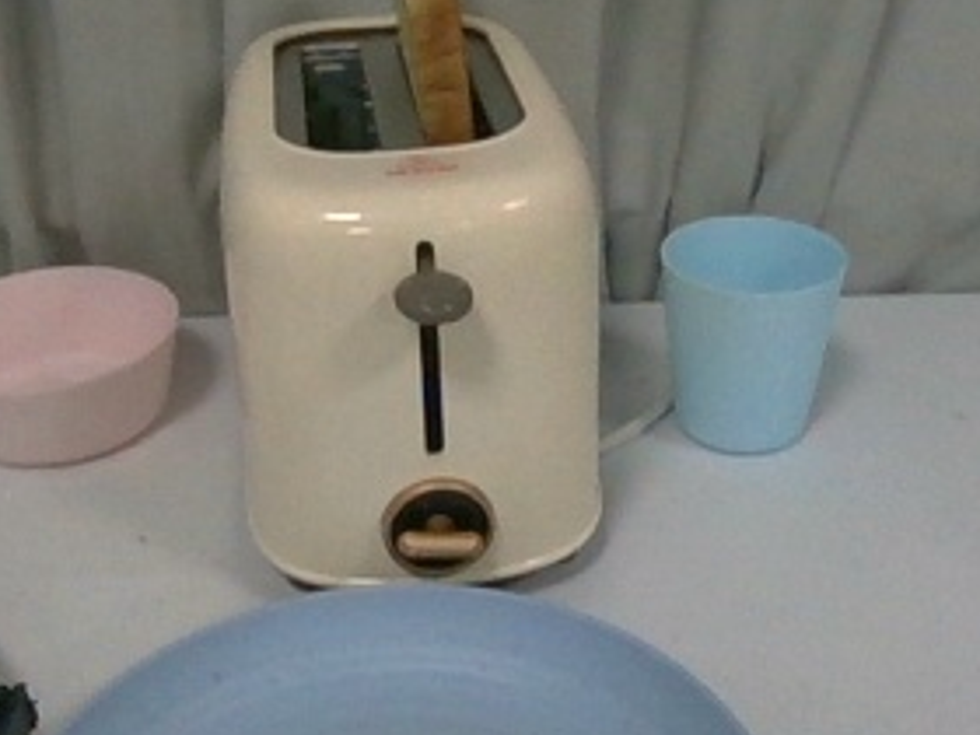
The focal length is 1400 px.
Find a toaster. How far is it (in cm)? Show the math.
Position in the image: (411, 274)
Opposite edges: (228, 307), (599, 293)
Span in pixels = sqrt((599 - 228)**2 + (307 - 293)**2) = 371 px
Real span ~ 12.6 cm
Distance from the camera = focal length * real span / span in pixels = 1400 * 12.6 / 371 = 47.5 cm
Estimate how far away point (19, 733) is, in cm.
10.0
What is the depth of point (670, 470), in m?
0.585
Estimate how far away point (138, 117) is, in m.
0.627
